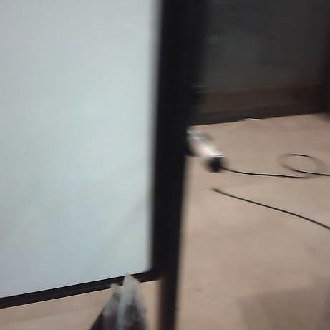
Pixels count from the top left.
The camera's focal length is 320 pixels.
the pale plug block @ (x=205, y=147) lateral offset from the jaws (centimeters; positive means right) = 5.2
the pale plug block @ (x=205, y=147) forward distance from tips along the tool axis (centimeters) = 20.2
